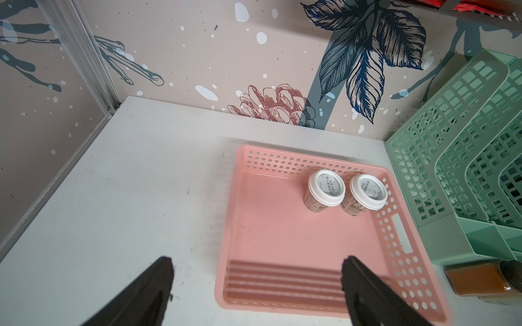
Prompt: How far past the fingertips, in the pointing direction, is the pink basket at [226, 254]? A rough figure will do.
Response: That'd be 0.11 m.

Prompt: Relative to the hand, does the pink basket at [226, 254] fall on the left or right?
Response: Left, that's it.

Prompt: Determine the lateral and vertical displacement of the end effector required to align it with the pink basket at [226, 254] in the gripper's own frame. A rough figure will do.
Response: The gripper should go 0.04 m left and 0.14 m down.

